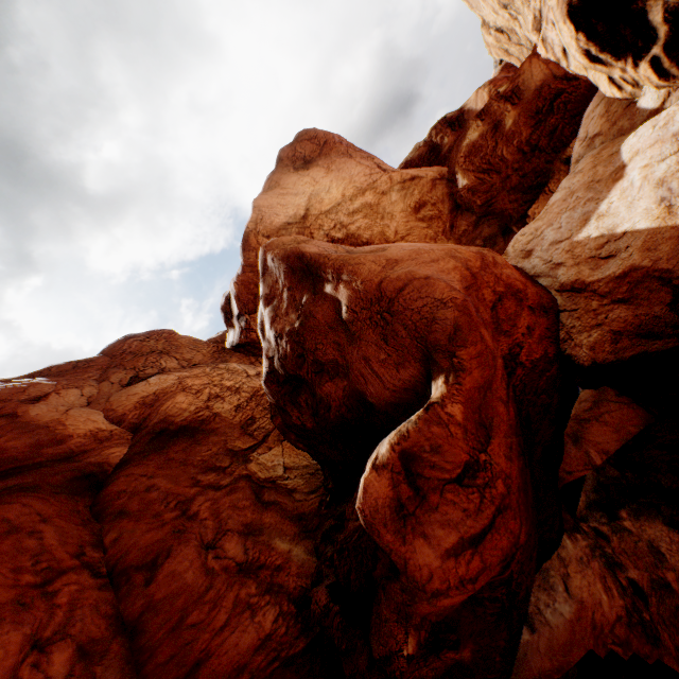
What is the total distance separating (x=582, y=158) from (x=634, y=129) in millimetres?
1486

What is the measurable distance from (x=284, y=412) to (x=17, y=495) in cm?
935

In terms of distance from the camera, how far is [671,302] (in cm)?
920

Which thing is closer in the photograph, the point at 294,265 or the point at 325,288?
the point at 325,288

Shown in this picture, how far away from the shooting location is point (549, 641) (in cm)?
964

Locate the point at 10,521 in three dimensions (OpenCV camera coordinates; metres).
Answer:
(-10.46, 5.78, 10.78)

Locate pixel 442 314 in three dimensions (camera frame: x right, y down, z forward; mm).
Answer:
(2138, -515, 7016)

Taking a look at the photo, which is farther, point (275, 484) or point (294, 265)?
point (275, 484)

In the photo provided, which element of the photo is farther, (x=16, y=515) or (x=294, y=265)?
(x=16, y=515)

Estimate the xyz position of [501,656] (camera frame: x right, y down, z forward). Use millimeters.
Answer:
(3868, 7572, 8117)

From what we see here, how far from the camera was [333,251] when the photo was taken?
405 inches

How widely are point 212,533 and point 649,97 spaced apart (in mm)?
19531

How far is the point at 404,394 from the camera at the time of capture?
8.12 m

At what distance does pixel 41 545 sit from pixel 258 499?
6.85m

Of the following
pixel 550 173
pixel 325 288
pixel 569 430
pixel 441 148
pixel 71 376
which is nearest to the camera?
pixel 325 288

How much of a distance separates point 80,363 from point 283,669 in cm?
2333

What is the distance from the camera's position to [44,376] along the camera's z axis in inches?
900

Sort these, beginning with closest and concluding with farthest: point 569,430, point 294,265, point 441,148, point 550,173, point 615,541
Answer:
point 294,265, point 615,541, point 569,430, point 550,173, point 441,148

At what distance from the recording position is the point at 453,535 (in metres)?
6.80

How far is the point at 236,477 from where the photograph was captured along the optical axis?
14203 millimetres

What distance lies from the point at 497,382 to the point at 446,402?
2.12 m

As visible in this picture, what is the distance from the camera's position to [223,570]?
37.8ft

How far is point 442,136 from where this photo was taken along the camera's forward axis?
37.2 meters
